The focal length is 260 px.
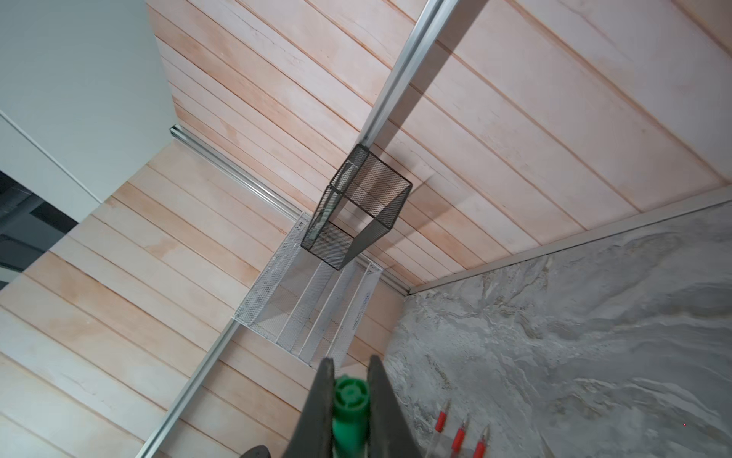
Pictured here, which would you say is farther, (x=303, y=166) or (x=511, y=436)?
(x=303, y=166)

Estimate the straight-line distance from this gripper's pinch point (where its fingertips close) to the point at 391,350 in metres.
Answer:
0.774

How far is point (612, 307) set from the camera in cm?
31.9

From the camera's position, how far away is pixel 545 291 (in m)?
0.417

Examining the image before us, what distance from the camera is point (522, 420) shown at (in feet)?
1.122

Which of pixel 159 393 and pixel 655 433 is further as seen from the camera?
pixel 159 393

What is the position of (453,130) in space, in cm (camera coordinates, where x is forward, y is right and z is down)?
(44.4, 17.9, -15.6)

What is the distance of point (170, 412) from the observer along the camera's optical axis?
0.619 m

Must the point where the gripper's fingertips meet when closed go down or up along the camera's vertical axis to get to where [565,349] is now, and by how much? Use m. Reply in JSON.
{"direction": "down", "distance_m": 0.104}

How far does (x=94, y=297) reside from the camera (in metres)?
0.665

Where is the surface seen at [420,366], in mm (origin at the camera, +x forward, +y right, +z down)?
(614, 166, 315)

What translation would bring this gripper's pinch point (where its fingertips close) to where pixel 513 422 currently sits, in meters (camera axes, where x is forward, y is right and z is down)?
(0.257, 0.224, 0.202)

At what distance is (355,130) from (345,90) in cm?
7.5

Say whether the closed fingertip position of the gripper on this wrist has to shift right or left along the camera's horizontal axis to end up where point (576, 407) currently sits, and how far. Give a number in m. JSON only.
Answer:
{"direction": "right", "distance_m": 0.263}

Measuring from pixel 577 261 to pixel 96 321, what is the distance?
3.439 ft

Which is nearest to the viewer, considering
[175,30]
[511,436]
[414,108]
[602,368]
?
[602,368]

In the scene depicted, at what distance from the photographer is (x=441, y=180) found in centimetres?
53.5

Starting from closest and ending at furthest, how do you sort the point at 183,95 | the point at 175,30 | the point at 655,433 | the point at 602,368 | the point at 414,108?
the point at 655,433, the point at 602,368, the point at 414,108, the point at 175,30, the point at 183,95

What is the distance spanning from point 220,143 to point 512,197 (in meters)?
0.873

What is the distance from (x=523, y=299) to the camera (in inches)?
17.56

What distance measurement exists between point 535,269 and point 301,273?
590mm

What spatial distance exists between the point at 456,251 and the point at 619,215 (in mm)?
323

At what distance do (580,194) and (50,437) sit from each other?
3.744 feet

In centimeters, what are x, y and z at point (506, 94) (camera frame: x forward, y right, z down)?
(36.2, 22.0, -17.5)

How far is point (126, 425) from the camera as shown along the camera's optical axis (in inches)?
23.63

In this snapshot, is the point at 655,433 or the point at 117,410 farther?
the point at 117,410

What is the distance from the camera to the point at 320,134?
590mm
